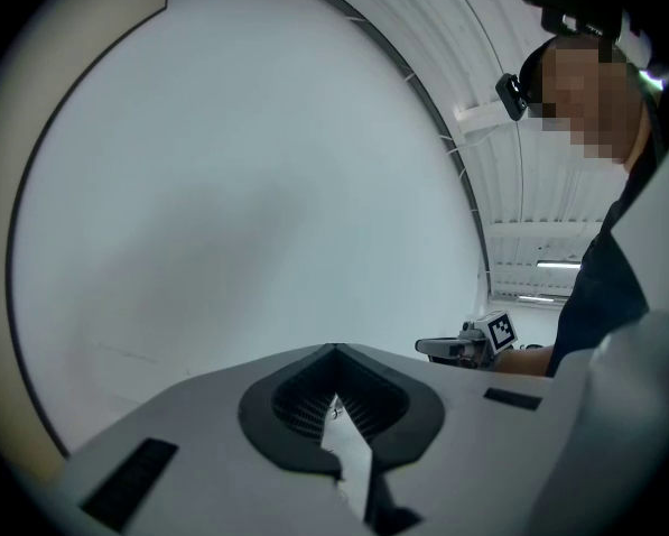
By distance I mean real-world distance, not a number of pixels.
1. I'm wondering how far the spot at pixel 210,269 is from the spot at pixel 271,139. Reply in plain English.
It comes to 33.4 centimetres.
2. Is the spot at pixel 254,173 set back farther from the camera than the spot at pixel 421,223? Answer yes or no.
no
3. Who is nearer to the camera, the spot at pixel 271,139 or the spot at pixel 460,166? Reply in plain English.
The nearer one is the spot at pixel 271,139.
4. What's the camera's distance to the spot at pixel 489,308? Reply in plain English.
I'd say 502.1 centimetres.
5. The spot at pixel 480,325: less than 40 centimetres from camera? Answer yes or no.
yes
